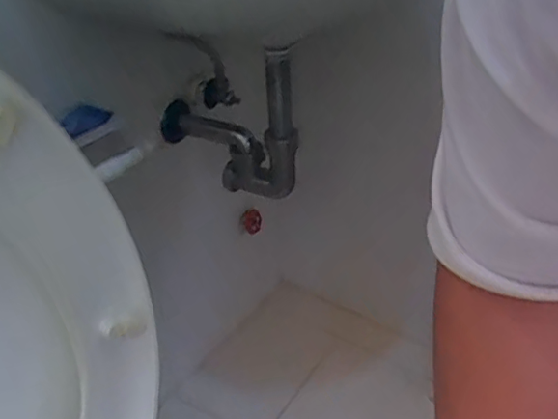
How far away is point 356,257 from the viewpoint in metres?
1.28

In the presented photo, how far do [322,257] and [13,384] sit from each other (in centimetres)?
89.2

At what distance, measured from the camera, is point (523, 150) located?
0.856 ft

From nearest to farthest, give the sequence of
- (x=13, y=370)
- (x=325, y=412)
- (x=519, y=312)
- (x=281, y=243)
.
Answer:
1. (x=519, y=312)
2. (x=13, y=370)
3. (x=325, y=412)
4. (x=281, y=243)

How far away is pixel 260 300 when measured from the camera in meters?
1.21

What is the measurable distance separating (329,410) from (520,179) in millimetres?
878

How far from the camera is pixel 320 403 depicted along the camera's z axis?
3.528 feet

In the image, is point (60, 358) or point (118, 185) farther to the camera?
point (118, 185)

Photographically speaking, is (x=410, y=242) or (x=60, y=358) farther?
(x=410, y=242)

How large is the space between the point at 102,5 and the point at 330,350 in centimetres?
89.8

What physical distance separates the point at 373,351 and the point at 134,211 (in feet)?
2.11

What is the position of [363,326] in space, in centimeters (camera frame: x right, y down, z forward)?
(18.5, 25.6, 123.3)

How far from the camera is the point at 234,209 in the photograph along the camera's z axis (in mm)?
1024

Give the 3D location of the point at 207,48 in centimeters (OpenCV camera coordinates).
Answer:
(-10.0, -22.4, 78.8)

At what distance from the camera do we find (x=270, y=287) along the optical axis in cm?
121.1

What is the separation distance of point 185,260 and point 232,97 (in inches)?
12.30

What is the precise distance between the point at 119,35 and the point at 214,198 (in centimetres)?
43.9

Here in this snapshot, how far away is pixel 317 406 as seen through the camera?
42.08 inches

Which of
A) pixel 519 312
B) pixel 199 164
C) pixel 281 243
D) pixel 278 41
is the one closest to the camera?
pixel 519 312

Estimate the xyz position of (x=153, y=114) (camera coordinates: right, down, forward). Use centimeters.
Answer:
(-17.1, -12.9, 76.6)

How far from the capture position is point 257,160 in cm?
82.0

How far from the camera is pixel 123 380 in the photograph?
476 millimetres

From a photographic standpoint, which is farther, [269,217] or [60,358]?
[269,217]
